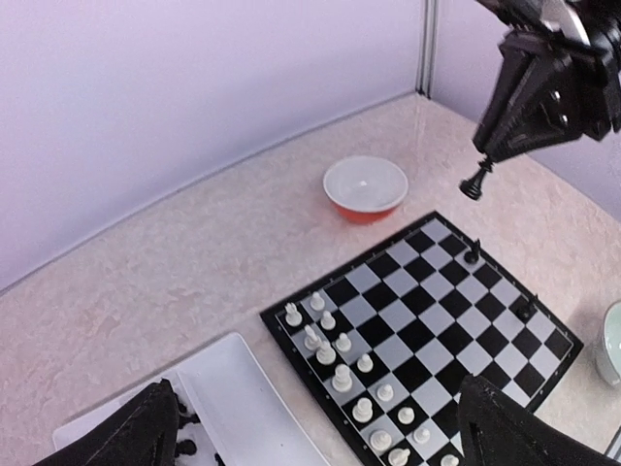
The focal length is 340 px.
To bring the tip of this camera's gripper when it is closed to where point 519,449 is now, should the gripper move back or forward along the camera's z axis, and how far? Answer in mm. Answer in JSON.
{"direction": "back", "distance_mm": 35}

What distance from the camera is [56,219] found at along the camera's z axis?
19.08 inches

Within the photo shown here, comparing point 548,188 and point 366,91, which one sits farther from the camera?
point 366,91

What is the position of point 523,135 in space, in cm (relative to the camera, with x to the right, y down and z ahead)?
(13.6, -6.3, 18.6)

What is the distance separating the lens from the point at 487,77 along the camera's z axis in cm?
64.9

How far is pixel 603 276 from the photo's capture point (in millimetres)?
378

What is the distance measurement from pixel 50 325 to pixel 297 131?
22.89 inches

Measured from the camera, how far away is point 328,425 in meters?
0.31

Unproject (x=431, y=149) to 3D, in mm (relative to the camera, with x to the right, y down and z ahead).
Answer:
(223, -158, 599)

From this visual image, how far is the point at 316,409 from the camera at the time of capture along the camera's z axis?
31.9 cm

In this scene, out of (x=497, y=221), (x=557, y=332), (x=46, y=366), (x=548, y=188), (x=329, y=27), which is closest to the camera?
(x=557, y=332)

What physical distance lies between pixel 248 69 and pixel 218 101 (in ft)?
0.25

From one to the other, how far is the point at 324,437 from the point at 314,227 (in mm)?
284

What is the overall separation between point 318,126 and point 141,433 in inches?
27.02

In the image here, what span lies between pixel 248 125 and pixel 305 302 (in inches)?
14.86

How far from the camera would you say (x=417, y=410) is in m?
0.29

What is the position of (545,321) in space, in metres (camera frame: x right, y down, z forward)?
(0.280, 0.105, 0.335)

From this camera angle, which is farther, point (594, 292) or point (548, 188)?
point (548, 188)

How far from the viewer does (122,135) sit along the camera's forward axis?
0.48 m

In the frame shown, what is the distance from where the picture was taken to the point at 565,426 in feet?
0.86

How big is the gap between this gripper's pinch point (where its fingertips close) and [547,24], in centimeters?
23.5

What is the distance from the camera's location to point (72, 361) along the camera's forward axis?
0.36 meters

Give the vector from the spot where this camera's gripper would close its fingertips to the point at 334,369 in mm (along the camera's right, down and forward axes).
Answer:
(22, 87, 237)

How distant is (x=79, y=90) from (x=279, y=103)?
1.198 feet

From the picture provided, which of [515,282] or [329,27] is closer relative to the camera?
[515,282]

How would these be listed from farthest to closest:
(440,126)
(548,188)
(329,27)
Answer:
1. (440,126)
2. (329,27)
3. (548,188)

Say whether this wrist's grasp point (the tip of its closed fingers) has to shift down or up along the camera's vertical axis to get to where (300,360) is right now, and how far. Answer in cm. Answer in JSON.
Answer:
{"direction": "down", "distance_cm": 8.2}
